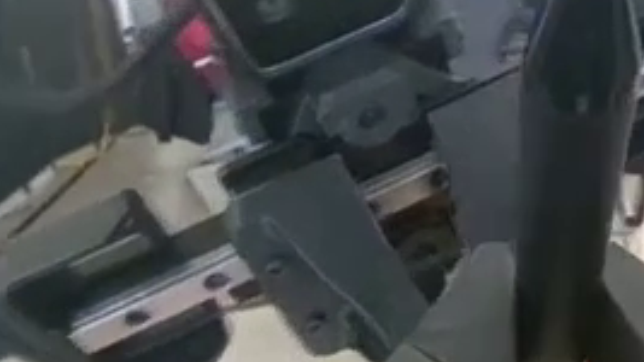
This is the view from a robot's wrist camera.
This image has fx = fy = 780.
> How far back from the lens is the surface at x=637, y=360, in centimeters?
7.5 cm.
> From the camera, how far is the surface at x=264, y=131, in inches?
7.9 in.
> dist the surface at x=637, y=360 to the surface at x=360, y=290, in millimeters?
101 mm.
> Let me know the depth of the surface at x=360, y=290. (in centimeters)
17.3 cm.
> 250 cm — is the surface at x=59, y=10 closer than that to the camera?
No.
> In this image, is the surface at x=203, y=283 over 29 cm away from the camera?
No.
